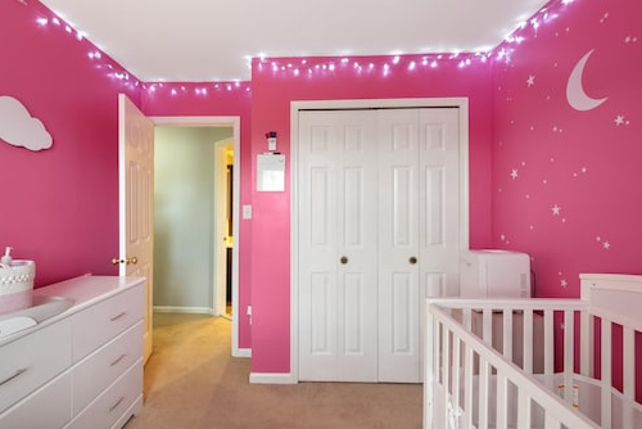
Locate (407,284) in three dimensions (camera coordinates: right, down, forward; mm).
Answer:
(609, 497, 2415)

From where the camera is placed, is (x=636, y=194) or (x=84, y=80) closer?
(x=636, y=194)

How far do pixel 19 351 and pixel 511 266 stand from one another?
90.9 inches

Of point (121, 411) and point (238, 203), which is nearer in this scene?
point (121, 411)

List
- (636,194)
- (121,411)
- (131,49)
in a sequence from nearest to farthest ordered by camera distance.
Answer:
(636,194) → (121,411) → (131,49)

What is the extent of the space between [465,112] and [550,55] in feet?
2.01

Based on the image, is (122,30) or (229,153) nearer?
(122,30)

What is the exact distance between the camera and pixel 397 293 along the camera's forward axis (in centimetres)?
241

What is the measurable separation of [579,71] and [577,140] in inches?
12.9

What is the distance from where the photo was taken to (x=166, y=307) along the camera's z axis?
12.2 feet

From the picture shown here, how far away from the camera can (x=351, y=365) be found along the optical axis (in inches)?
95.3

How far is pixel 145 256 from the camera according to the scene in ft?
7.84

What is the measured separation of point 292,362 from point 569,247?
1.83m

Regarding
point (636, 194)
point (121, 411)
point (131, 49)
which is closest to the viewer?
point (636, 194)

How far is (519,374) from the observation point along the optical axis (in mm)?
886

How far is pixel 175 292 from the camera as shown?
3.72 metres

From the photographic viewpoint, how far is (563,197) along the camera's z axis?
1.75 metres

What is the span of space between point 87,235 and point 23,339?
1.04 meters

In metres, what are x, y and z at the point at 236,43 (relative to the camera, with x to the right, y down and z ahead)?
(-0.57, -1.15, 2.03)

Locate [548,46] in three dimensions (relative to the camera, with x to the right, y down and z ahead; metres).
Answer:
(1.22, -0.92, 1.81)

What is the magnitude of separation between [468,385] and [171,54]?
2.52 meters

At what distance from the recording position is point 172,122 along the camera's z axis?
2.65m

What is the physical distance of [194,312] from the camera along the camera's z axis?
373 cm
